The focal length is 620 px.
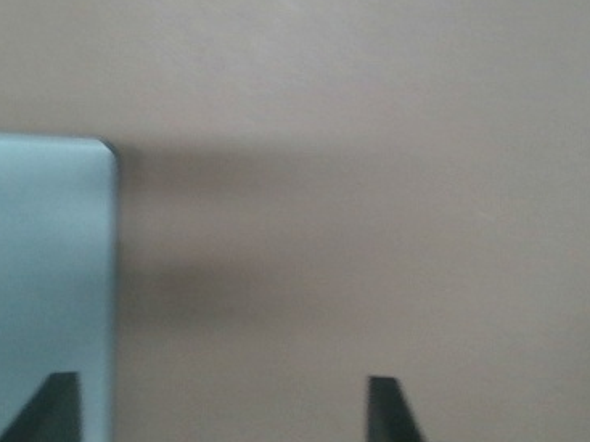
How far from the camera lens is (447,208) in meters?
0.391

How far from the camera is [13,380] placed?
374 mm

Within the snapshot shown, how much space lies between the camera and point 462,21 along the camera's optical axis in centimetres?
36.4

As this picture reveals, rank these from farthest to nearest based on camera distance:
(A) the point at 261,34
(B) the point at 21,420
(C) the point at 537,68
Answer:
(C) the point at 537,68
(A) the point at 261,34
(B) the point at 21,420

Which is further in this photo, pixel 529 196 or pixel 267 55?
pixel 529 196

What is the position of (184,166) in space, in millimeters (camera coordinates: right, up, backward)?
(-66, 33, -364)

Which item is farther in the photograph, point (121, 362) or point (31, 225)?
point (121, 362)

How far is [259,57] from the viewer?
1.164 ft

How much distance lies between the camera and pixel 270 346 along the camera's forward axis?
0.398m

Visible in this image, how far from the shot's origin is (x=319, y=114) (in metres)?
0.367

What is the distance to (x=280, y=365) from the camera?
1.318 ft

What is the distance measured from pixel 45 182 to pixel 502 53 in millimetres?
279

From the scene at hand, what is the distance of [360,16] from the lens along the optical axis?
0.356m

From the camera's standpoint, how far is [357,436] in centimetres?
42.0

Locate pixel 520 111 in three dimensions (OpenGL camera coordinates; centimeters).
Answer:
(13.7, 6.7, -38.2)

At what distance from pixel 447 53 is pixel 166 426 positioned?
0.290 meters

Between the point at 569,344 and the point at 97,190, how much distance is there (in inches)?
12.53

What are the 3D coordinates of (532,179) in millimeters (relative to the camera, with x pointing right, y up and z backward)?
(148, 27, -393)

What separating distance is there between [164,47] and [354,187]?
0.139 m

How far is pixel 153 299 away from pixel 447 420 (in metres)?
0.210

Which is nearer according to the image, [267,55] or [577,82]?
[267,55]

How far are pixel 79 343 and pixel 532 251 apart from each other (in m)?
0.287

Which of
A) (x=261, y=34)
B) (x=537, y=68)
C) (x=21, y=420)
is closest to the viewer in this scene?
(x=21, y=420)
